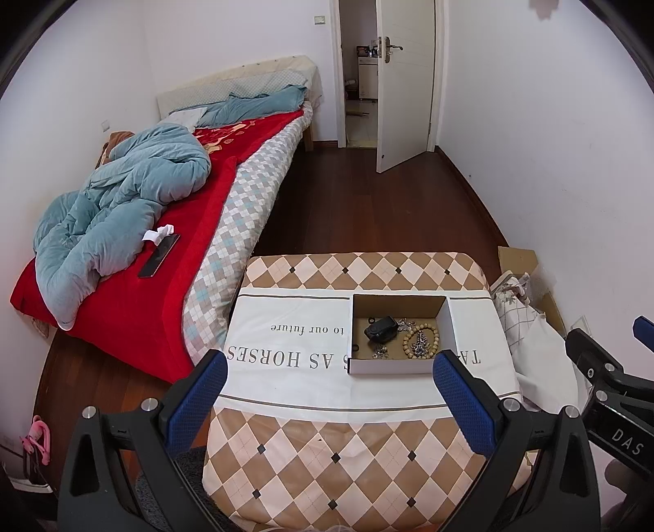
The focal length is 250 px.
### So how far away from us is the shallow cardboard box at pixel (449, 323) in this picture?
405mm.

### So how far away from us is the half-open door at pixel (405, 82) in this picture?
1370mm.

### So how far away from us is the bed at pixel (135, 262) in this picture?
560mm.

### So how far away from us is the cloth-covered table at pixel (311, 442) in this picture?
341mm.

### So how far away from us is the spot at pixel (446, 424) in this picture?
339mm.

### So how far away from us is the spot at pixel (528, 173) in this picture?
865mm.

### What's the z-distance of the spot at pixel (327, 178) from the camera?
1779mm.

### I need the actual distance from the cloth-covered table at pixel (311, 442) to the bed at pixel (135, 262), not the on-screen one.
646mm.

